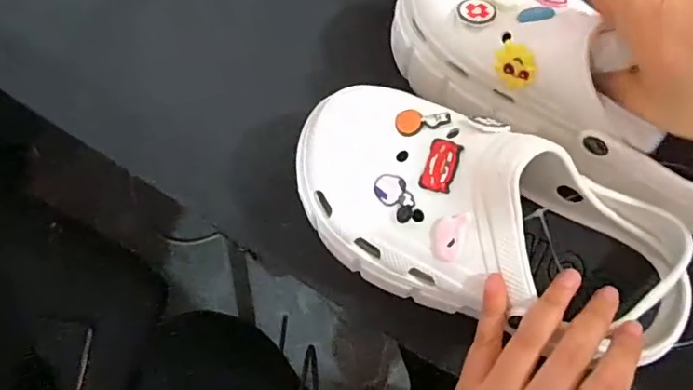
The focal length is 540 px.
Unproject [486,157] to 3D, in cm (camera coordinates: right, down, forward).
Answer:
(7.6, -2.0, 28.7)

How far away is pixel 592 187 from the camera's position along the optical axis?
0.984ft

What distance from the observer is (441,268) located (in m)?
0.30

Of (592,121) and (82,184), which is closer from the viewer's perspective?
(592,121)

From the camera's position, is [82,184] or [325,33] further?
[82,184]

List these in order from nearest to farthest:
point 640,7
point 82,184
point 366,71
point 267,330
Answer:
point 640,7 → point 366,71 → point 82,184 → point 267,330

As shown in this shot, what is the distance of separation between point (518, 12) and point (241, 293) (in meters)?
0.92

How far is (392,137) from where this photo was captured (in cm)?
32.4

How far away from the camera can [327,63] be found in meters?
0.45

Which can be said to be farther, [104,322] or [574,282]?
[104,322]

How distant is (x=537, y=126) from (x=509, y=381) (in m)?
0.16

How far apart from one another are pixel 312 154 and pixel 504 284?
137 mm

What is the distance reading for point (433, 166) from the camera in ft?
0.99

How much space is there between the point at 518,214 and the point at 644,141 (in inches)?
3.29

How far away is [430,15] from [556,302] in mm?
193

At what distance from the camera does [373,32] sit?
43.7 centimetres

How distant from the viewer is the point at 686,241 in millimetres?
286

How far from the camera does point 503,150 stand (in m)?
0.28

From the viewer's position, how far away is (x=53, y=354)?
0.68m

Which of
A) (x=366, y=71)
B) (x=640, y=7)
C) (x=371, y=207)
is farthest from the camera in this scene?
(x=366, y=71)

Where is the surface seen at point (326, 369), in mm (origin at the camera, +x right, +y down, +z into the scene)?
(-40, 357, 1074)

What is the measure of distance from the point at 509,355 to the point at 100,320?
24.14 inches

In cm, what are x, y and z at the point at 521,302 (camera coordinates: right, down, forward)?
(9.6, 5.9, 28.7)
